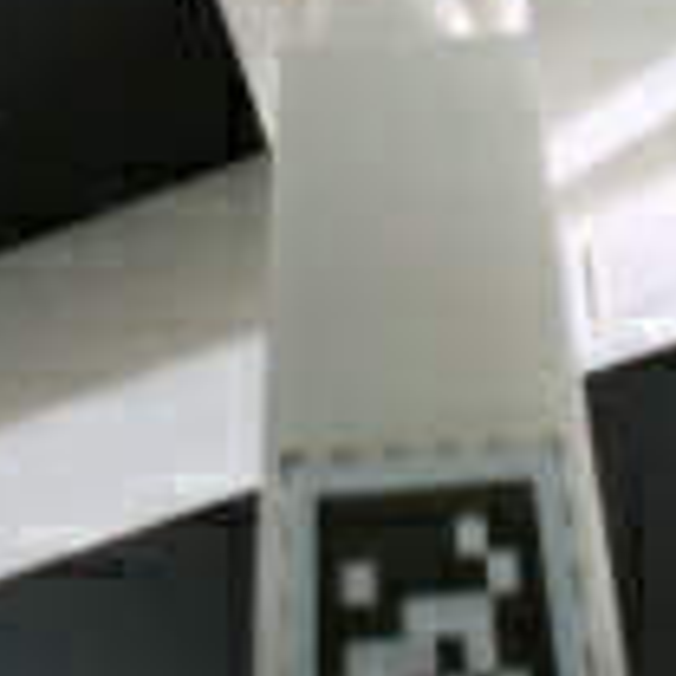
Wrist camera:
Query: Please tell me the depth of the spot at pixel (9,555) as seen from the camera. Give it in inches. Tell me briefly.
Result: 8 inches from the camera.
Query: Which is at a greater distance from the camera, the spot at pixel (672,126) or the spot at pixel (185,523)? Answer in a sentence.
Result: The spot at pixel (185,523) is the more distant one.
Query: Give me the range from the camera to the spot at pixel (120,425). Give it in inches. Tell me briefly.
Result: 7 inches from the camera.
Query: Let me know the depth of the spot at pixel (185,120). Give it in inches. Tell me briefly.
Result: Close to 8 inches.
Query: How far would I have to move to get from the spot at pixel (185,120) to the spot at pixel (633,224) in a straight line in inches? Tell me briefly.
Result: Approximately 3 inches.
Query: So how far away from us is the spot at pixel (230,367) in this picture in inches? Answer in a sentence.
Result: It's about 7 inches away.
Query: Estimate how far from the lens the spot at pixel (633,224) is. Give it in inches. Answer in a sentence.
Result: It's 7 inches away.
